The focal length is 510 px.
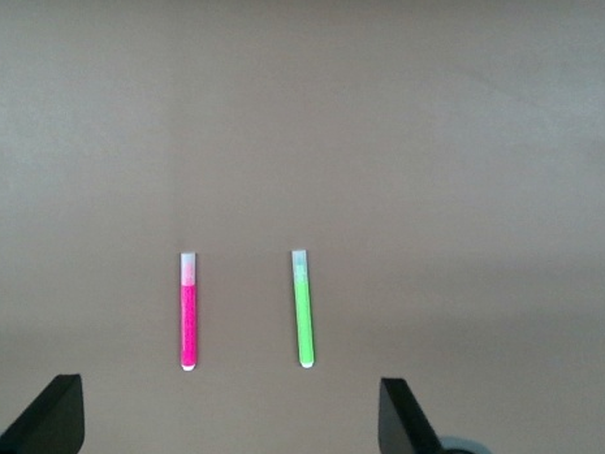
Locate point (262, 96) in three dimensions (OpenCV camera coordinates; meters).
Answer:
(-0.045, -0.144, 0.550)

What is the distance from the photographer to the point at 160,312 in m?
0.565

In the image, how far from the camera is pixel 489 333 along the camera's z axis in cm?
59.0

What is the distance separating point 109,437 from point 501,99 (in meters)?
0.588

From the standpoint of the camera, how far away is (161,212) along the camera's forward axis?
21.86 inches

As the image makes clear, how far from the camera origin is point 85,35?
533mm

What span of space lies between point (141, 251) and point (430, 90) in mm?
369

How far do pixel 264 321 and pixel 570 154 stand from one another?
39.1 centimetres

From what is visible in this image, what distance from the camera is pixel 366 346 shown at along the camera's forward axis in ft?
1.912

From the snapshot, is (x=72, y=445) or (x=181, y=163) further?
(x=181, y=163)

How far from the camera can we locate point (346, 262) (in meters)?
0.573

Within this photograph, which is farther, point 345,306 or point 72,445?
point 345,306

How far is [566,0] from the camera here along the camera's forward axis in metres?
0.561

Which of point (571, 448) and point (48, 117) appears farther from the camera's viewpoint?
point (571, 448)

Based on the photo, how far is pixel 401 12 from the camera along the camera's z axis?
551 millimetres

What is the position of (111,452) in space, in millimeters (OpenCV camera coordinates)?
(-222, 261, 577)

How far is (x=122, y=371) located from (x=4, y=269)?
0.177m

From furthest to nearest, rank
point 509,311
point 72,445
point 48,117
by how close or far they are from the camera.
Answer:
point 509,311
point 48,117
point 72,445

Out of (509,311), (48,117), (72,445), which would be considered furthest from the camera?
(509,311)

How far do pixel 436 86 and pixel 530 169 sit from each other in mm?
141

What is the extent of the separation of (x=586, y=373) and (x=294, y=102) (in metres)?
0.455

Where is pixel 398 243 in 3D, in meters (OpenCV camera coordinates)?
(0.107, 0.018, 0.574)

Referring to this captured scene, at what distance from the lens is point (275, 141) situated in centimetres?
55.6
